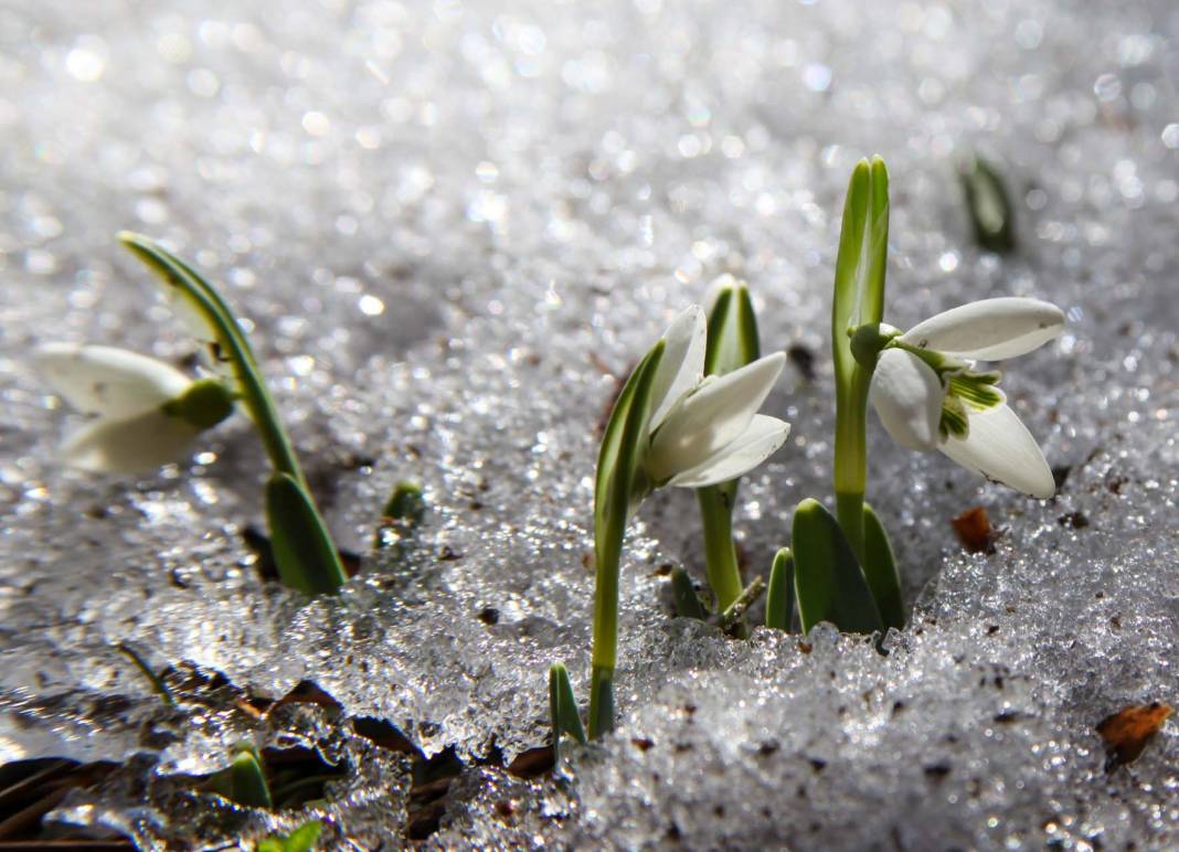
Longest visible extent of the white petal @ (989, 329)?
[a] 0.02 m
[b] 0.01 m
a
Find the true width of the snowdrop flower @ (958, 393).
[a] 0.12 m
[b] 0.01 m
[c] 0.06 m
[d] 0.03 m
d
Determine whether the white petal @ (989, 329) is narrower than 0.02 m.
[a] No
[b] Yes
b
